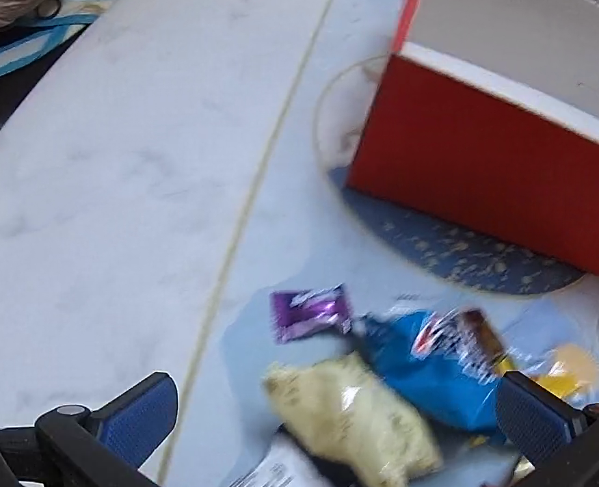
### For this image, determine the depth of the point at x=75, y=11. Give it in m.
0.849 metres

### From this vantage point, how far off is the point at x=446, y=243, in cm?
31.5 centimetres

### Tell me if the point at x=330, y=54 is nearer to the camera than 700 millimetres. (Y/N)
Y

